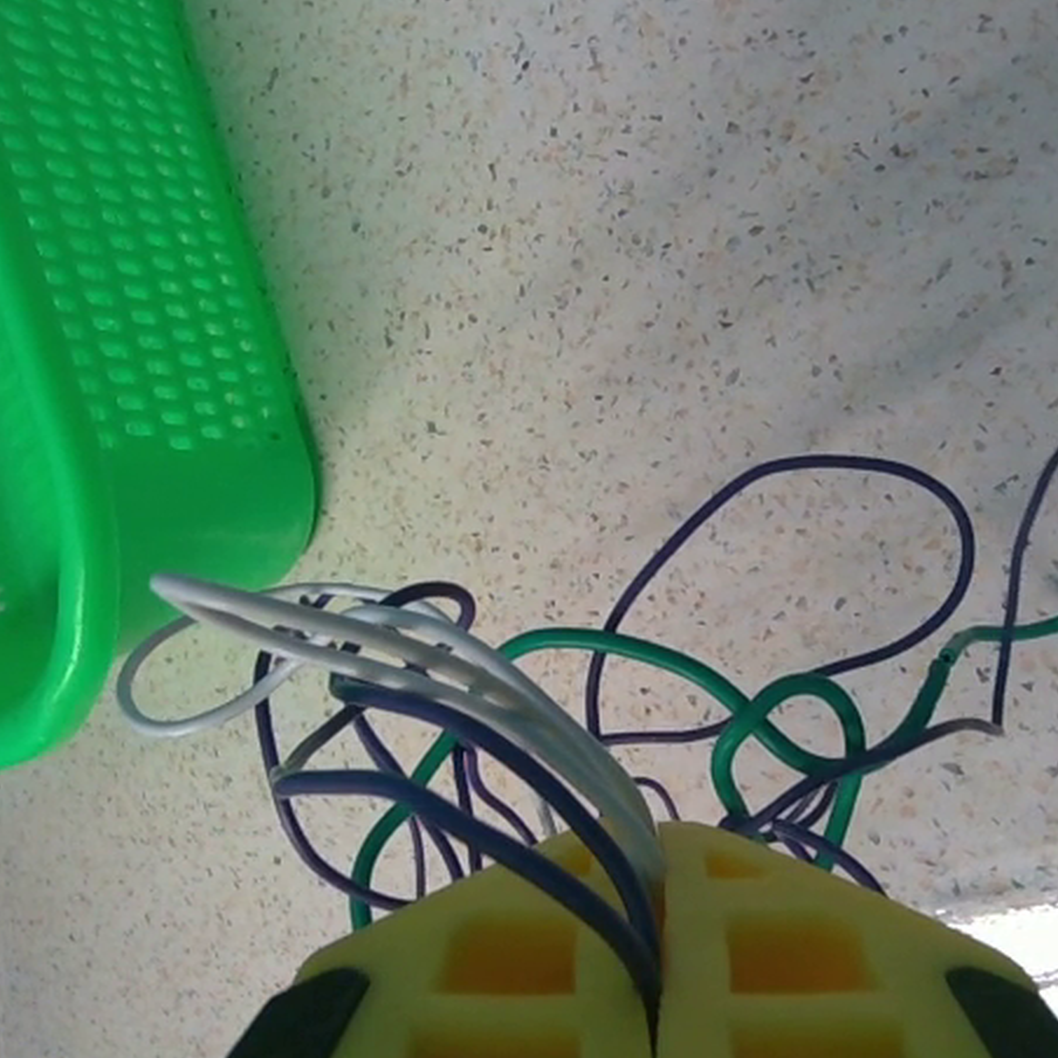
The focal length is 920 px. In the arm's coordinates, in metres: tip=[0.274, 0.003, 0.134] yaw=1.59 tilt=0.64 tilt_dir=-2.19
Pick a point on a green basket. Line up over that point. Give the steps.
Green basket: pixel (99, 429)
Where the gripper would land: (945, 637)
Offset right in the image ≈ -0.181 m
Offset up in the image ≈ 0.047 m
Image right, in the arm's axes = (cos(yaw), sin(yaw)) = (cos(1.59), sin(1.59)) = (-0.019, 1.000)
Image up, in the arm's axes = (-sin(yaw), cos(yaw)) = (-1.000, -0.019)
Move = offset right × image right + offset up × image up = -0.181 × (-0.019, 1.000) + 0.047 × (-1.000, -0.019) = (-0.044, -0.182) m
Goal = tip + move = (0.274, 0.003) + (-0.044, -0.182) = (0.230, -0.179) m
Length of the move = √((-0.044)² + (-0.182)²) = 0.187 m
Lined up to begin with (within 0.02 m)? 0.187 ≥ 0.02, so no
